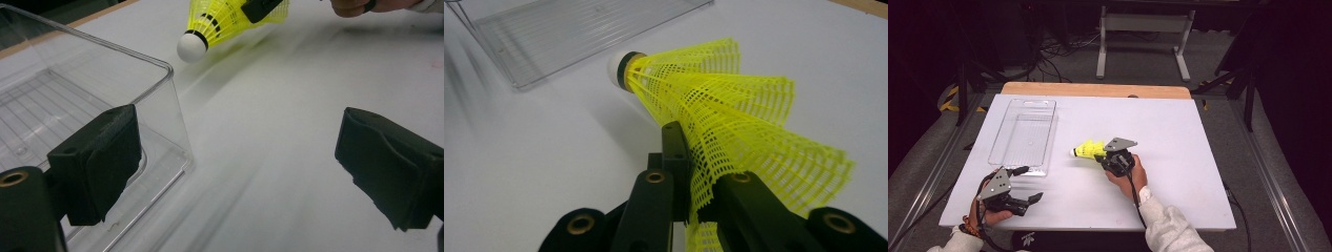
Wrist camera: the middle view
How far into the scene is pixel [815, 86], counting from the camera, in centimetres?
19.4
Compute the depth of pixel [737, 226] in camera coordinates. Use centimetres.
6.3
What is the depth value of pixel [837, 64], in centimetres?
21.2
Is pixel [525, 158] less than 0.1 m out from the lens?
no
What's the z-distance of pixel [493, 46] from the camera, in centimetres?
23.7
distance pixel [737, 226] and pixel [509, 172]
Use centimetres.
15.1
